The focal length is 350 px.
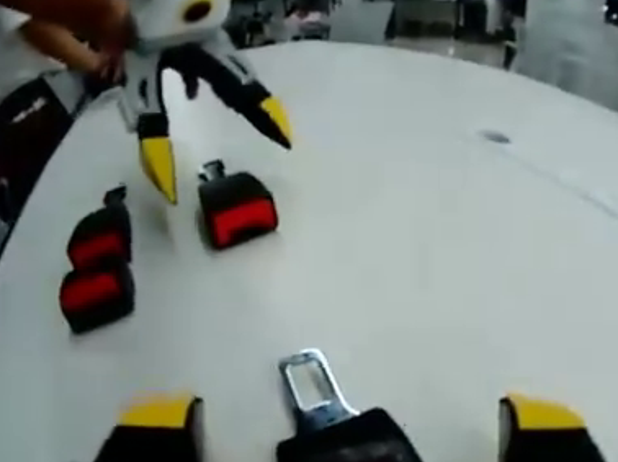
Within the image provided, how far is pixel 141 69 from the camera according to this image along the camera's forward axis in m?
0.226

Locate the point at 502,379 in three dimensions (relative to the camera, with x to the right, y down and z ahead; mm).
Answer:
(94, 72, 138)

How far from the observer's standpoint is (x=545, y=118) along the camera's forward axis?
0.468 metres

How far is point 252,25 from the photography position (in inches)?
208.26

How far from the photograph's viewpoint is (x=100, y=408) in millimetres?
142

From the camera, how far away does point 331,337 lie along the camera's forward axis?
0.569ft

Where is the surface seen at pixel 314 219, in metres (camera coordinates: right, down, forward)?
(0.004, -0.009, 0.262)

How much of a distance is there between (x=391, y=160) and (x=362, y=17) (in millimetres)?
1452

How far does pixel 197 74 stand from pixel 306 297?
21.5 cm

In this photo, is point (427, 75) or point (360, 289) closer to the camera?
point (360, 289)

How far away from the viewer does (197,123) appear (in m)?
0.515

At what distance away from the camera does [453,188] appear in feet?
0.934

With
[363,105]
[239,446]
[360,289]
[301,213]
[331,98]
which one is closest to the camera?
[239,446]

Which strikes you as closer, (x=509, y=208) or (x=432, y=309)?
(x=432, y=309)

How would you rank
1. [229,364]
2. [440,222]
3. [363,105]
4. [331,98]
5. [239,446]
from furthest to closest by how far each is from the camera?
1. [331,98]
2. [363,105]
3. [440,222]
4. [229,364]
5. [239,446]

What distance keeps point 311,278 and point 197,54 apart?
211 mm

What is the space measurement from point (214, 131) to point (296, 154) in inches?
6.53

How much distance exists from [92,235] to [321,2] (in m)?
6.218

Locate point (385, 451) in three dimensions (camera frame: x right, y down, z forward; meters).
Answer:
(0.024, 0.073, 0.095)

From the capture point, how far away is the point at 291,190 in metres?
0.301

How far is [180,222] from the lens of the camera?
27.7 cm

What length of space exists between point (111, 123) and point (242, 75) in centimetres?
54.9

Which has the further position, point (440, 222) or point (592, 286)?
point (440, 222)
